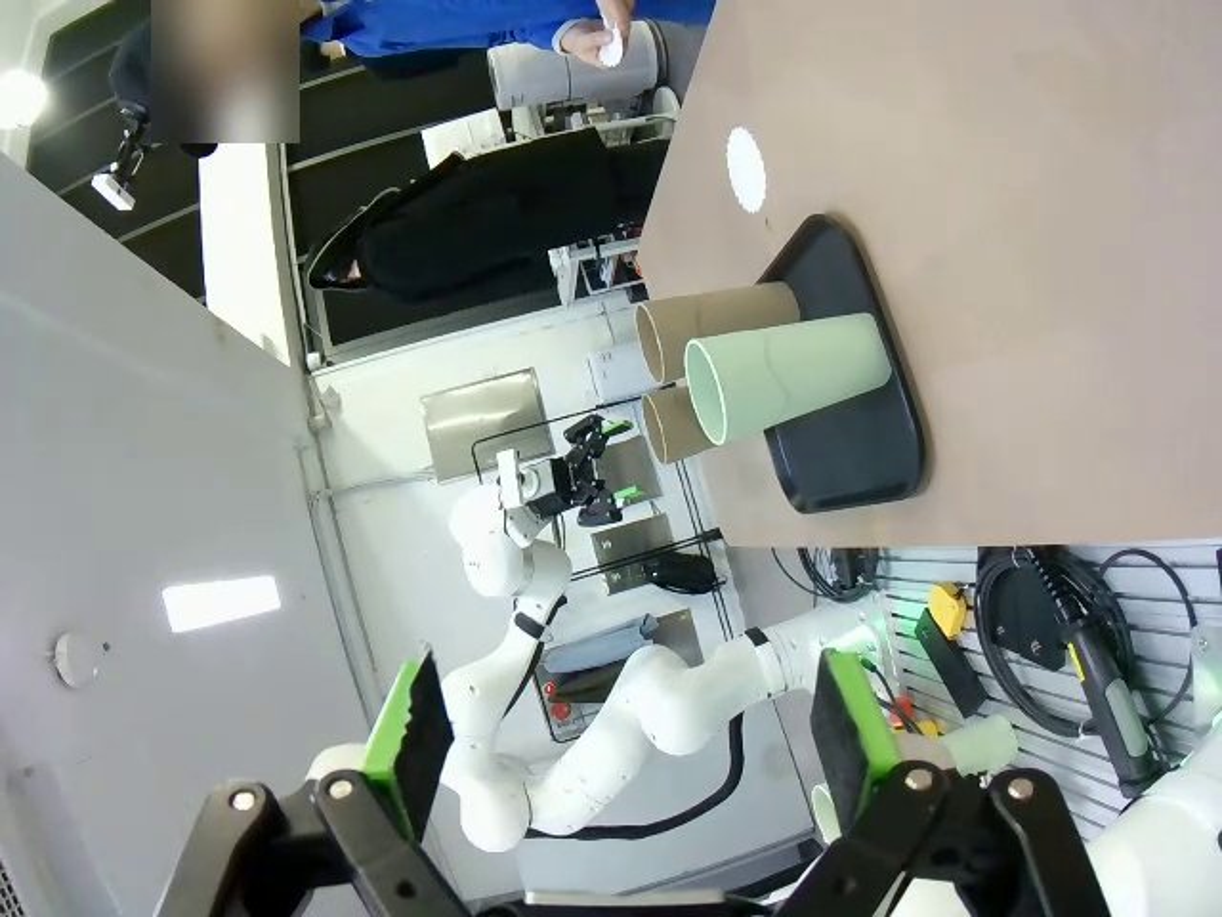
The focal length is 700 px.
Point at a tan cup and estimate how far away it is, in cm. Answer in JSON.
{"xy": [669, 323], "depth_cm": 65.3}
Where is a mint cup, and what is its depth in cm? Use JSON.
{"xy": [753, 381], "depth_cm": 51.0}
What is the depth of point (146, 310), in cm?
228.3
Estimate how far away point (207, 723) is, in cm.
209.5
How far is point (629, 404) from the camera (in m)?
4.416
